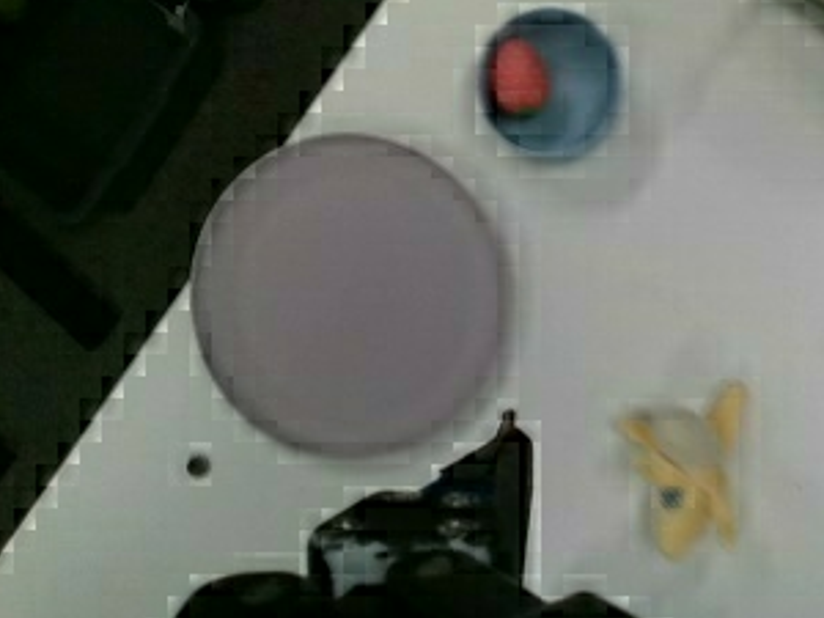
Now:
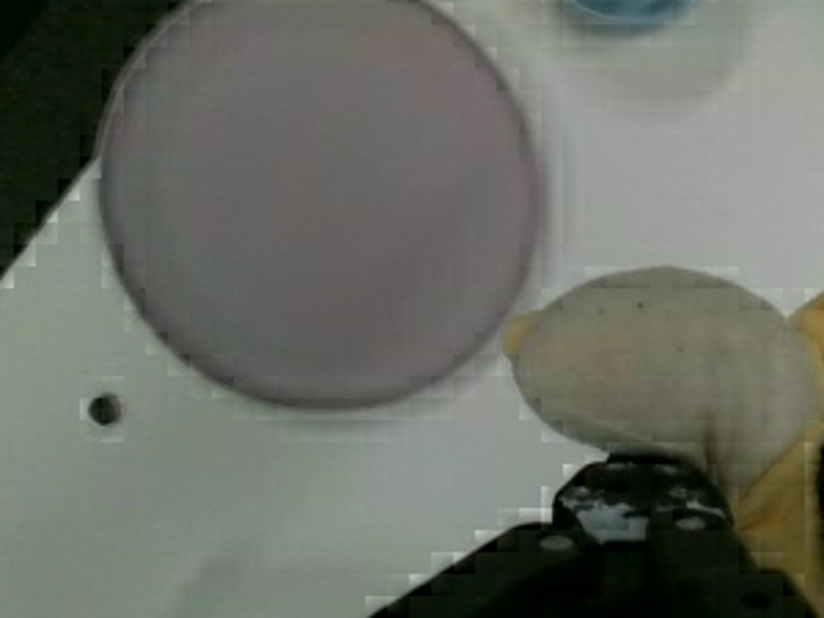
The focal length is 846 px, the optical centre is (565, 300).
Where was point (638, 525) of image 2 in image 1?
on the gripper
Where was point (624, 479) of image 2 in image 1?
on the gripper
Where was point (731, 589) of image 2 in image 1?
on the gripper
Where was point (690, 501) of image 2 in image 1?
on the gripper
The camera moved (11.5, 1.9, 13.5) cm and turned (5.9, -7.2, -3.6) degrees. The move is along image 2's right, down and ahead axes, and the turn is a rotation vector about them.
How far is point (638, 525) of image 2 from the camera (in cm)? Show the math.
Match in image 1: it moves with the camera, so can't triangulate
Depth ≈ 11.2 cm
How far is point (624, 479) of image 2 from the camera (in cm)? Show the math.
Match in image 1: it moves with the camera, so can't triangulate
Depth ≈ 13.2 cm
